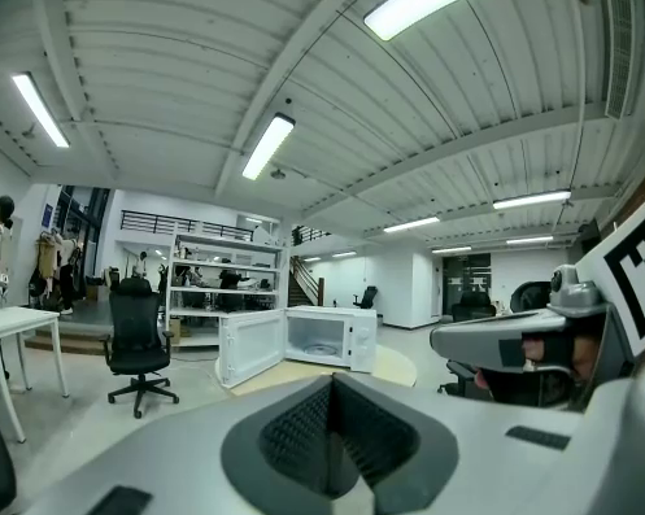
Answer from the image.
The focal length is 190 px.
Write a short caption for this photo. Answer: A wide-angle view from a robot's gripper shows a bright white workspace with office chairs, shelving and an open microwave.
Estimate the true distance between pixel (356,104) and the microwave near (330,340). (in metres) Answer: 2.16
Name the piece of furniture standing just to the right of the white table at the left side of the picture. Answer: It is a black office chair on wheels.
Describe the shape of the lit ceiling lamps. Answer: The lit ceiling lamps are long, narrow rectangles.
